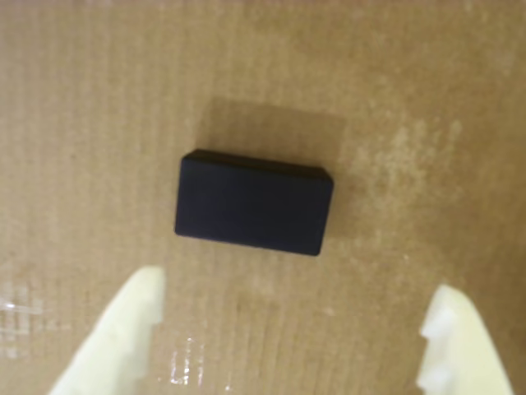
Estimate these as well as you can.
How wide is the black block at (x=236, y=199), so I know how far to open the claw?
Answer: 0.8 in
How long is it, the black block at (x=236, y=199)?
Answer: 1.4 in
